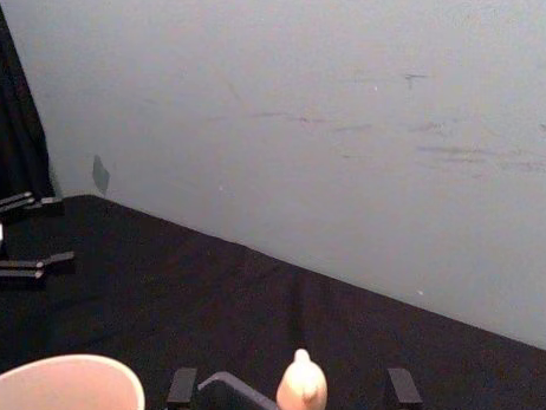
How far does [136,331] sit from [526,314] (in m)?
0.36

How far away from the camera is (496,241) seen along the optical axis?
1.276ft

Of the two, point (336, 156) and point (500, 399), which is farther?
point (336, 156)

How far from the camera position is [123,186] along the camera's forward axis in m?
0.81

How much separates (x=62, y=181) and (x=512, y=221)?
88.7 cm

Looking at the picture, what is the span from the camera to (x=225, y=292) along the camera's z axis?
51.5cm

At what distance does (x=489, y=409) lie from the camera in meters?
0.33

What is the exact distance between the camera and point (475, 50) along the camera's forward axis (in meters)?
0.35

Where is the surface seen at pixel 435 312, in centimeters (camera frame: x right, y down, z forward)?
(16.0, 10.6, 45.3)

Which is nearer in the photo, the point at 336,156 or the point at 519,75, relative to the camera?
the point at 519,75

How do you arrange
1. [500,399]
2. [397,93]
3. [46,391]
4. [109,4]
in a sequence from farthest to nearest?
[109,4], [397,93], [500,399], [46,391]

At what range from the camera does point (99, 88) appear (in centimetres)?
74.8

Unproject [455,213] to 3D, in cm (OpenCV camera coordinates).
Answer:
(15.9, 0.8, 40.6)

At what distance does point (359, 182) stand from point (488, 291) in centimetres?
15.5

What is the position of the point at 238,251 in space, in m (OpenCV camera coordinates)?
(-0.046, 0.061, 0.607)

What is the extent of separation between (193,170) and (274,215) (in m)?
0.15

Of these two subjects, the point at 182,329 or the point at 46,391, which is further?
the point at 182,329

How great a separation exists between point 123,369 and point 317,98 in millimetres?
306

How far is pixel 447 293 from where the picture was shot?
0.44 metres

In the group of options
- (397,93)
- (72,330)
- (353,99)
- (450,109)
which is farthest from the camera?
(72,330)

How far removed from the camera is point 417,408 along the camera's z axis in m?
0.14

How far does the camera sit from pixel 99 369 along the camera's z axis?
316 mm

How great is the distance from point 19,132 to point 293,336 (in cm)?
77.8
